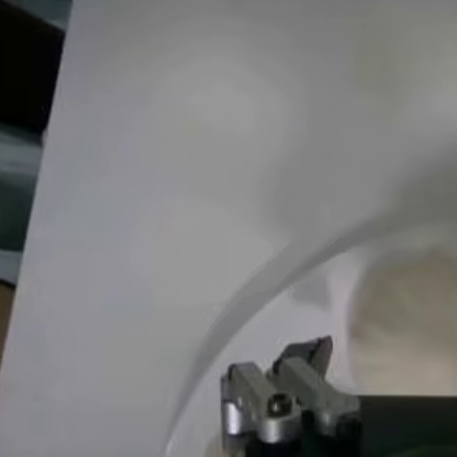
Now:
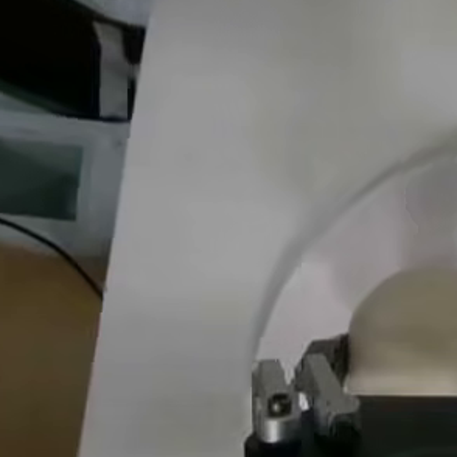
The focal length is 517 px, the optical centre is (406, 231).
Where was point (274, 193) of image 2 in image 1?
[195, 273]
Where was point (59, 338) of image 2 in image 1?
hidden
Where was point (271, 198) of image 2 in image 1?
[191, 279]
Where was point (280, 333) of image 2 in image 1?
[190, 449]
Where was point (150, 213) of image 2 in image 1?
[52, 298]
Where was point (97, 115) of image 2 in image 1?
hidden
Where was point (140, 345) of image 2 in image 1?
[34, 456]
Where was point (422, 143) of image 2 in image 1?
[369, 213]
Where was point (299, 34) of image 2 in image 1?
[229, 86]
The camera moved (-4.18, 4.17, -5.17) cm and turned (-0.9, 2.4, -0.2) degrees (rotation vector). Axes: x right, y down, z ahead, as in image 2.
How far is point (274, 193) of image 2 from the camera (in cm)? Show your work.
In image 1: (195, 273)
Lens distortion: small
Without the rotation = (195, 273) rotated by (0.9, -2.4, 0.2) degrees = (169, 265)
Parallax in x = 169 - 274 = -105 px
Pixels from centre = 169 - 406 = -237 px
Depth = (focal length × move right - pixels from centre × move ahead) / parallax = (517 × (-4.18) - (-237) × (-5.17)) / (-105) = (-2161.06 - 1225.29) / (-105) = -3386.35 / (-105) = 32.3 cm
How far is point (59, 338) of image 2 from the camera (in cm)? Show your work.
In image 1: hidden, so can't triangulate
Estimated depth ≈ 105.0 cm
